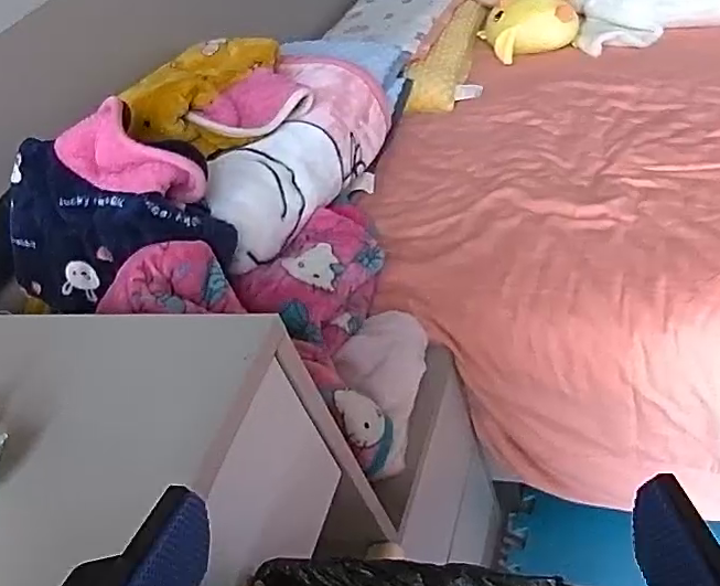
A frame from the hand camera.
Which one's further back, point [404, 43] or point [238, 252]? point [404, 43]
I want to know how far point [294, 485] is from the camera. approximately 49.6 centimeters
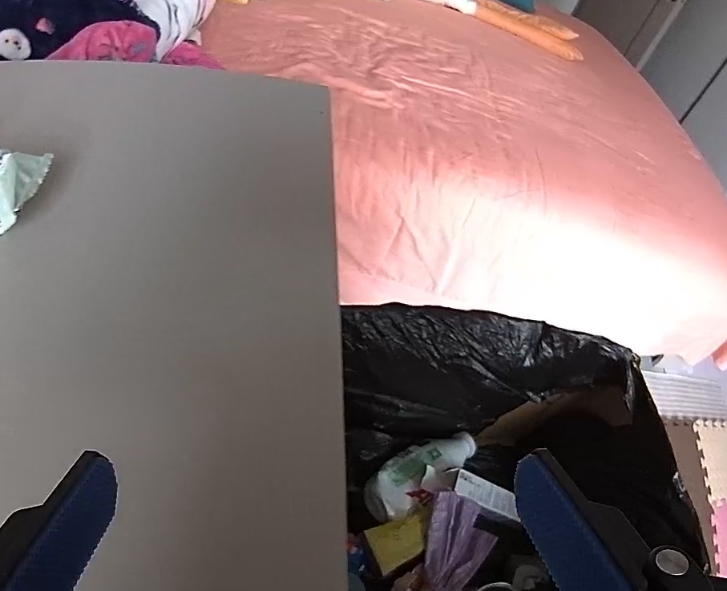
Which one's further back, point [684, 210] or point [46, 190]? point [684, 210]
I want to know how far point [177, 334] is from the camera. approximately 21.0 centimeters
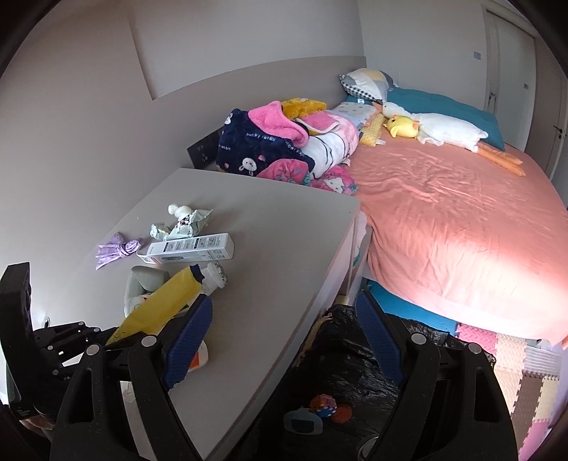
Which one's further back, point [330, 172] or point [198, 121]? point [330, 172]
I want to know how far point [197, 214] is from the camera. approximately 28.9 centimeters
